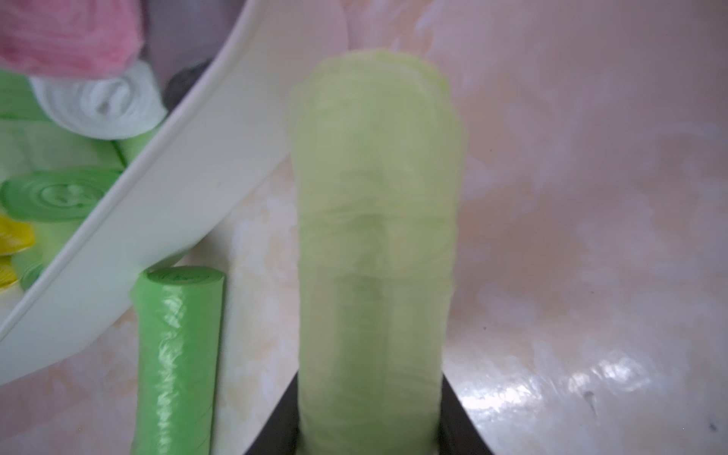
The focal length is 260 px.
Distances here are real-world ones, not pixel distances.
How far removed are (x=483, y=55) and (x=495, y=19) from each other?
1.5 cm

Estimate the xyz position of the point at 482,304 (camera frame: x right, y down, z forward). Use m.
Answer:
(0.060, 0.035, 0.125)

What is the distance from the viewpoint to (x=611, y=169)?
107 mm

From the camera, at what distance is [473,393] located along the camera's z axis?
12.8 centimetres

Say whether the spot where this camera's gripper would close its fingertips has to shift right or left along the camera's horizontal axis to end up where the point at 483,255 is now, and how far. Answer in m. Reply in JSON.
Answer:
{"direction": "right", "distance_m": 0.059}

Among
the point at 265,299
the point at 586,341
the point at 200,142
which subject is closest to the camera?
the point at 200,142

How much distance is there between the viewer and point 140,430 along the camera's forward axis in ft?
0.506

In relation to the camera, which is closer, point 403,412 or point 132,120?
point 403,412

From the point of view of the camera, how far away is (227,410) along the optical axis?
0.181 m

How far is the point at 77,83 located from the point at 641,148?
221 millimetres

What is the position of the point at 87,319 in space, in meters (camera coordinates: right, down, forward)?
(-0.171, 0.053, 0.160)

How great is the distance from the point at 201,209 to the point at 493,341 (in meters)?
0.157

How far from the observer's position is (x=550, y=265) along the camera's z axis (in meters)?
0.115

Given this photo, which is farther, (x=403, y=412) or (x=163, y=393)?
(x=163, y=393)

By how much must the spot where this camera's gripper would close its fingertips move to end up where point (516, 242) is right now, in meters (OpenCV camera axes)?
(0.073, -0.045, 0.024)

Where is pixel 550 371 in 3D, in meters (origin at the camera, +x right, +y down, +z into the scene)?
(0.087, 0.061, 0.117)

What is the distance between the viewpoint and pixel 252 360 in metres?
0.173

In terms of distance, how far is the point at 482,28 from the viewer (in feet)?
0.399

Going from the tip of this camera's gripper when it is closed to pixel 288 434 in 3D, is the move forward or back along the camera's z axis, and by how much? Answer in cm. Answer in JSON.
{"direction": "back", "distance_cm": 3.3}

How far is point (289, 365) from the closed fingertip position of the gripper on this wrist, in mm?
87

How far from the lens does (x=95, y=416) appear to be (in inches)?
9.29

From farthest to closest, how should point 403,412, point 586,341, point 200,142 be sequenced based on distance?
point 586,341 → point 200,142 → point 403,412

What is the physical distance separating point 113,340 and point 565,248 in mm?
337

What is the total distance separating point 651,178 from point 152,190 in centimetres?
19.7

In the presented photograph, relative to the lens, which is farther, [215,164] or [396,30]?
[396,30]

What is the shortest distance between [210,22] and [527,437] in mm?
201

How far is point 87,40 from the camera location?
0.077 meters
